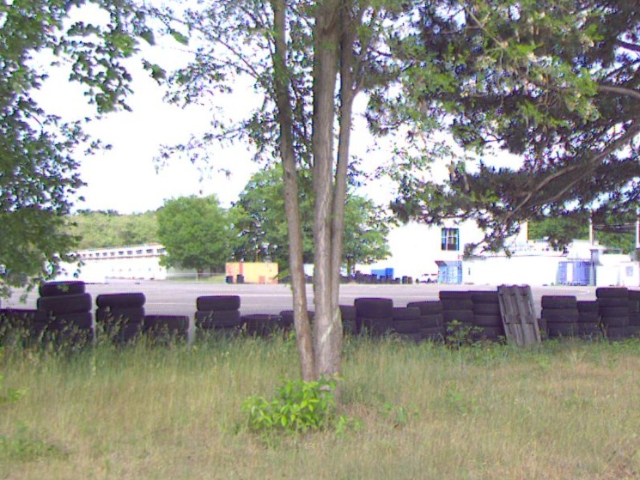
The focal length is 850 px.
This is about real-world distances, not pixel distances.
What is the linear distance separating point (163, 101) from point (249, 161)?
39.7 inches

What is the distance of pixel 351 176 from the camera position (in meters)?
8.28

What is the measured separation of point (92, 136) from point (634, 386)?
6.44m

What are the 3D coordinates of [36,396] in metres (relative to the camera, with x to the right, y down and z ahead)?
(-2.57, 1.37, 7.82)

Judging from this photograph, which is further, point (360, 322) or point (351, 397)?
point (360, 322)

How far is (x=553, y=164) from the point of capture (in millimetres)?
12190

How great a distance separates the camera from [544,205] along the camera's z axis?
575 inches

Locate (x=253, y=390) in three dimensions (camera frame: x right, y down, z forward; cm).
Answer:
(-59, 130, 764)

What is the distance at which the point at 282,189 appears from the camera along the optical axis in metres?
7.29

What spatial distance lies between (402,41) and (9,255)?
6.54 meters

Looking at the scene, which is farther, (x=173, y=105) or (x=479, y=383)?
(x=173, y=105)

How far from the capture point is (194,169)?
8.47m

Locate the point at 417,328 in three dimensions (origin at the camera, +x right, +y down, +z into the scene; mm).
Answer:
(1631, 1418, 14045)

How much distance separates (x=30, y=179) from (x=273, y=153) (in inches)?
152

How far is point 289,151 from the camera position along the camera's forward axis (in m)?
7.47

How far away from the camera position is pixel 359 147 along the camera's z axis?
7.64 metres

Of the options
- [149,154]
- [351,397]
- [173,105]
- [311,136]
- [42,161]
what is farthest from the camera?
[42,161]

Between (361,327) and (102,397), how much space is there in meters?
4.13

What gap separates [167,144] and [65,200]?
319 centimetres

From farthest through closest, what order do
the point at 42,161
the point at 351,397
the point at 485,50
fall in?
the point at 42,161 → the point at 351,397 → the point at 485,50

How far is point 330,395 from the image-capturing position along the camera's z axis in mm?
7036

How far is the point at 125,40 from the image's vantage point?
5.62 m

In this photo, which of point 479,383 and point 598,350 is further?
point 598,350
